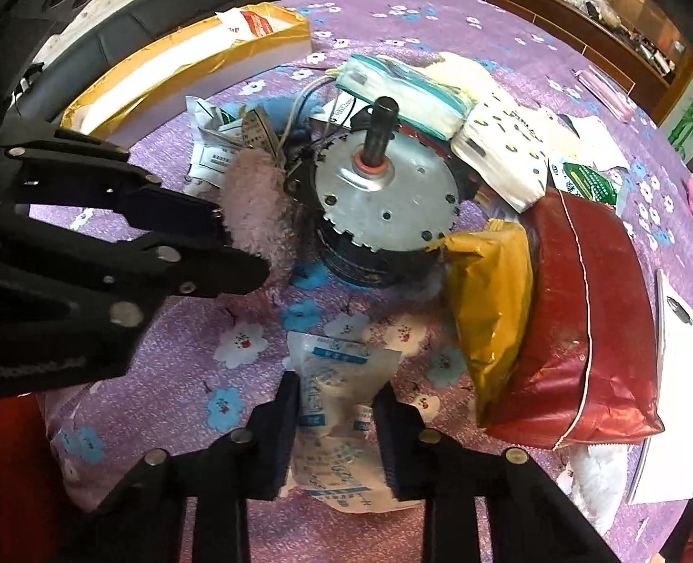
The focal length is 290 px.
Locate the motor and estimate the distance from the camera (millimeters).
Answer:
(386, 206), 102 millimeters

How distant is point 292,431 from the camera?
3.15 inches

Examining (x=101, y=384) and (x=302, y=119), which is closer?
(x=101, y=384)

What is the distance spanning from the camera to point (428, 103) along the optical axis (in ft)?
0.315

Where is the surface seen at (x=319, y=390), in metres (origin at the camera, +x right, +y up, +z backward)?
(-0.009, -0.039, -0.099)

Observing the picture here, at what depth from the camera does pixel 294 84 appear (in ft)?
0.696

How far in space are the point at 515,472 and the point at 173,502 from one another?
87mm

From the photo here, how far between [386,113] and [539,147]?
12.5 centimetres

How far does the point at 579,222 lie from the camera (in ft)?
0.389

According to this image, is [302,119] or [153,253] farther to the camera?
[302,119]

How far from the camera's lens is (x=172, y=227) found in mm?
104

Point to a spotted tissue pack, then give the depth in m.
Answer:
(506, 149), 0.119 m

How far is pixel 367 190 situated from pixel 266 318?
0.080 metres

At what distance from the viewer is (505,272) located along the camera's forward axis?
0.088 metres

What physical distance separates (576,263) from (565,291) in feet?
0.068

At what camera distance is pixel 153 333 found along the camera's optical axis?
138mm

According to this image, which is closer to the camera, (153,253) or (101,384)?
(153,253)

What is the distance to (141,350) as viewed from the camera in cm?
13.4

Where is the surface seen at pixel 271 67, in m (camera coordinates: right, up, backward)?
(-0.071, 0.216, -0.229)
